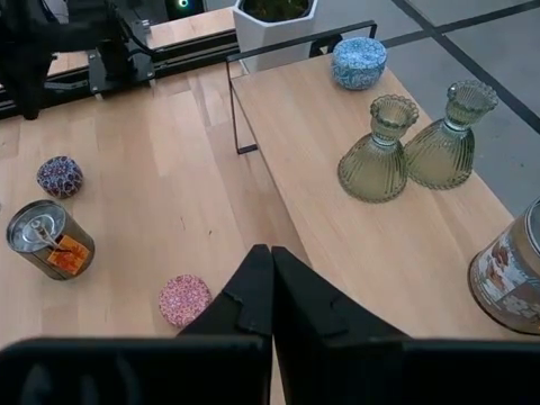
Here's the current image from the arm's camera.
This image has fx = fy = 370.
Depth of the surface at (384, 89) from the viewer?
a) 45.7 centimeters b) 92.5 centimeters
a) 45.7 centimeters
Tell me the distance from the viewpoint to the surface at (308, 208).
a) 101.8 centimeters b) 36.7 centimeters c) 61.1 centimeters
b) 36.7 centimeters
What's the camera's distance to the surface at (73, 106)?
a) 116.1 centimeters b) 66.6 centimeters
b) 66.6 centimeters
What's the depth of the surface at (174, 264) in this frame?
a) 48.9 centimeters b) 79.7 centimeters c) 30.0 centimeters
a) 48.9 centimeters
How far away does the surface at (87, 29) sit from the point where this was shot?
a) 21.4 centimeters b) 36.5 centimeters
b) 36.5 centimeters
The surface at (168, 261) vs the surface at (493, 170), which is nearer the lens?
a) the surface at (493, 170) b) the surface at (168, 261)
b) the surface at (168, 261)
